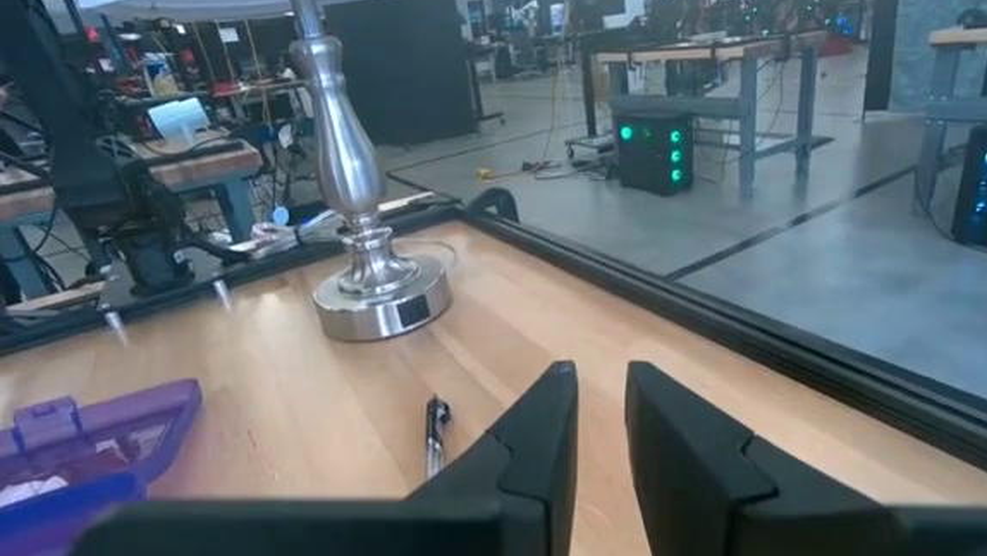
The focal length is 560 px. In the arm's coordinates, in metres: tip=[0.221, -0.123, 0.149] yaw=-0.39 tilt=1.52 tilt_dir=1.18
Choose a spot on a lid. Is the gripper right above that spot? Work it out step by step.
Lid: at (86, 455)
Spot straight below the gripper: below the image
Error right in the image ≈ -0.357 m
Error up in the image ≈ 0.218 m
Image right, in the arm's axes = (cos(yaw), sin(yaw)) = (cos(-0.39), sin(-0.39)) = (0.925, -0.380)
Image up, in the arm's axes = (-sin(yaw), cos(yaw)) = (0.380, 0.925)
Move = error right * image right + error up * image up = -0.357 * (0.925, -0.380) + 0.218 * (0.380, 0.925) = (-0.247, 0.337) m
Target = tip + move = (0.221, -0.123) + (-0.247, 0.337) = (-0.026, 0.214) m
Distance to move = sqrt((-0.247)^2 + 0.337^2) = 0.418 m
Lined up (within 0.02 m)? 0.418 >= 0.02, so no
